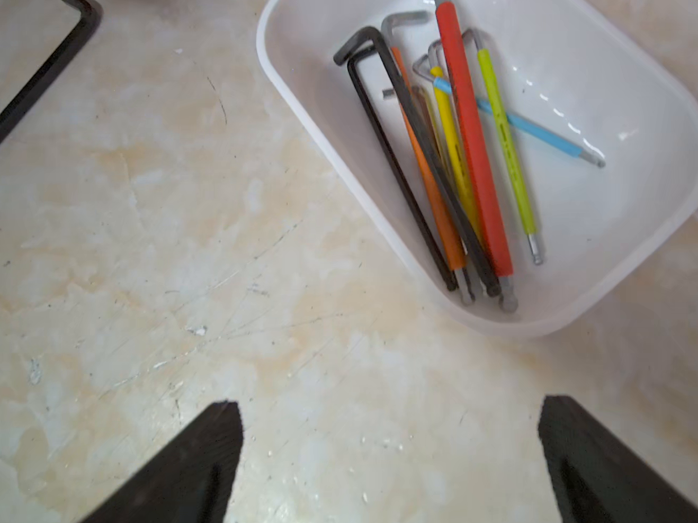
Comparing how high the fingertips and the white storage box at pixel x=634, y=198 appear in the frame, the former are lower.
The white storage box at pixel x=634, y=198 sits 21.2 cm from the gripper's fingertips.
